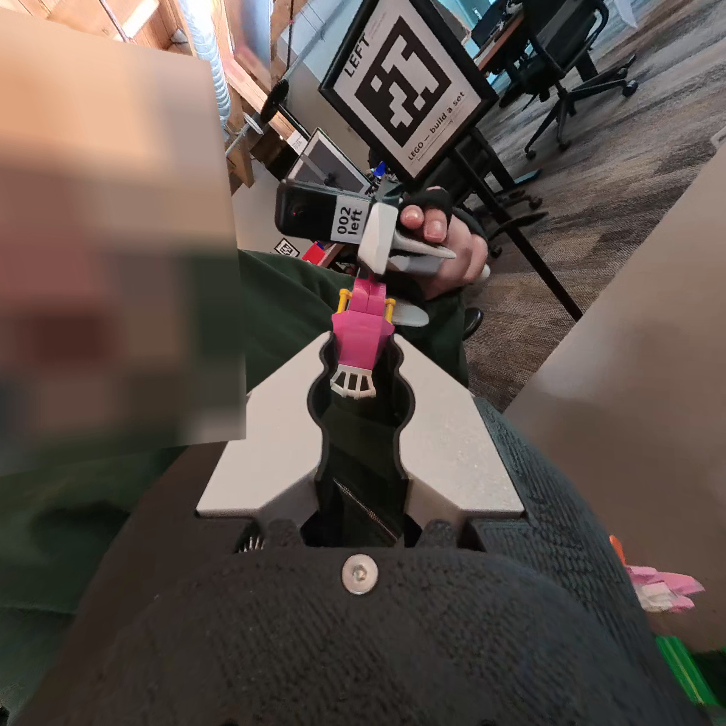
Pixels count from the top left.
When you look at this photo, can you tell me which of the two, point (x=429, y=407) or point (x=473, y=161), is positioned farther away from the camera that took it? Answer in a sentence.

It's point (x=473, y=161).

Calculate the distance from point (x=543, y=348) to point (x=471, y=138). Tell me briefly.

Just about 1.33 meters.

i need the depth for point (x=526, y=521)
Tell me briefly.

Roughly 0.06 meters from the viewpoint.

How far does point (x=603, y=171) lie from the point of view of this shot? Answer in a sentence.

It's roughly 1.59 meters from the lens.

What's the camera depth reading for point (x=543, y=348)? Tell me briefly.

1.18 meters or so.

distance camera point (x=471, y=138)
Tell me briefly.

1.72 meters.

